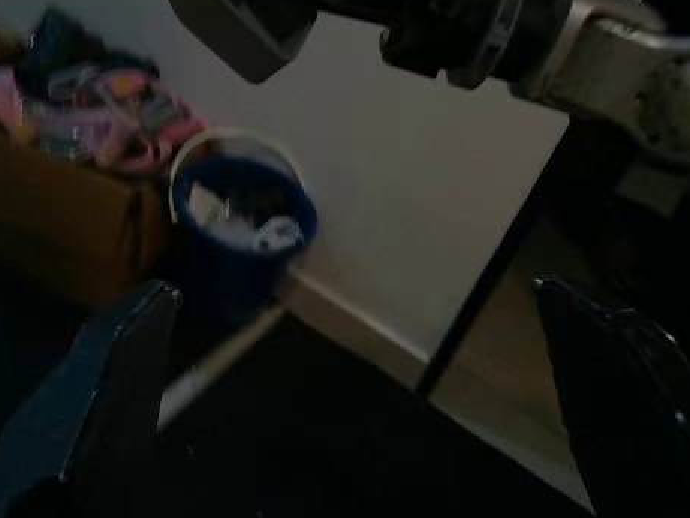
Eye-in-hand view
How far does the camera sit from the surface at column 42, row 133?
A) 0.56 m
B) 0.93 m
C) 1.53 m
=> B) 0.93 m
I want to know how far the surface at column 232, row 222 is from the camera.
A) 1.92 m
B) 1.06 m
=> B) 1.06 m
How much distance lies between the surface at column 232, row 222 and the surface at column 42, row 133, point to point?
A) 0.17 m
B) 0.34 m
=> B) 0.34 m
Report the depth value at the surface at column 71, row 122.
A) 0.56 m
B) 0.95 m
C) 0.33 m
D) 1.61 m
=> B) 0.95 m
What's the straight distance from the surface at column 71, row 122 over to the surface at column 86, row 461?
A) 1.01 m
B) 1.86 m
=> A) 1.01 m
